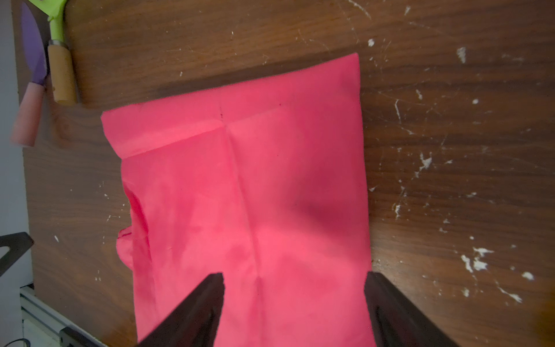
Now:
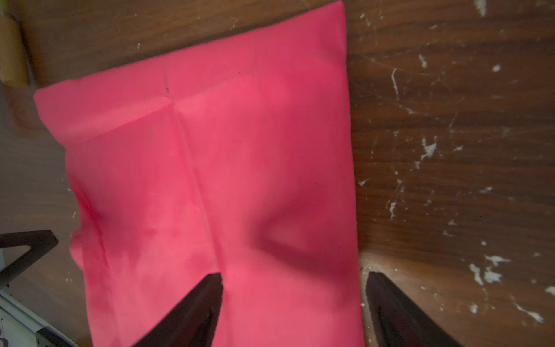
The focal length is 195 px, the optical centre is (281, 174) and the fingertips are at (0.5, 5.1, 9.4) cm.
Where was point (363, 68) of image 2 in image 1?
[372, 98]
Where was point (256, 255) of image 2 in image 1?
[287, 246]
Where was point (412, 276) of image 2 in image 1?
[415, 266]
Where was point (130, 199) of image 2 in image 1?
[179, 201]
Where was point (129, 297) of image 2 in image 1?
[172, 286]
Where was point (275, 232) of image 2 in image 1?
[304, 227]
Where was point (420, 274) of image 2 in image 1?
[421, 265]
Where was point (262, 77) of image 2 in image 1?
[297, 107]
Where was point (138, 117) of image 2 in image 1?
[192, 135]
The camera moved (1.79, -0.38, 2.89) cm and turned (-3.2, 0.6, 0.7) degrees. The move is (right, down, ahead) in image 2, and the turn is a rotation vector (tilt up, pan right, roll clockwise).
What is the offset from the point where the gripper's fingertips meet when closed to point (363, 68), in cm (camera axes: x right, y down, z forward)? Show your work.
Same point in image 1: (372, 98)
Lens distortion: small
With the camera's turn undone = (372, 98) rotated by (3.2, -0.6, -0.7) degrees = (371, 84)
Disparity in y = 84 - 68 = 16 px
Pixels from centre = 84 - 174 = -90 px
Depth = (focal length * move down - pixels from centre * move ahead) / disparity = (195 * (-0.38) - (-90) * 2.89) / 16 = (-74.1 - (-260.1)) / 16 = 186 / 16 = 11.6 cm
Right of the camera ≈ 4.9 cm
Down from the camera ≈ -5.9 cm
Offset = (right, down, depth) - fingertips = (4.9, -5.9, 11.6) - (0.5, 5.1, 9.4) = (4.4, -11.0, 2.2) cm
Between the fingers? no
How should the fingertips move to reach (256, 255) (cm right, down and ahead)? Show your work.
Same point in image 1: (287, 246)
Lens distortion: small
With the camera's turn undone = (287, 246) rotated by (3.2, -0.6, -0.7) degrees = (286, 234)
Disparity in x = 286 - 256 = 30 px
Pixels from centre = 286 - 281 = 5 px
Depth = (focal length * move right - pixels from centre * move ahead) / disparity = (195 * 1.79 - 5 * 2.89) / 30 = (349.05 - 14.45) / 30 = 334.6 / 30 = 11.2 cm
Right of the camera ≈ -1.4 cm
Down from the camera ≈ 4.3 cm
Offset = (right, down, depth) - fingertips = (-1.4, 4.3, 11.2) - (0.5, 5.1, 9.4) = (-1.9, -0.8, 1.8) cm
Between the fingers? no
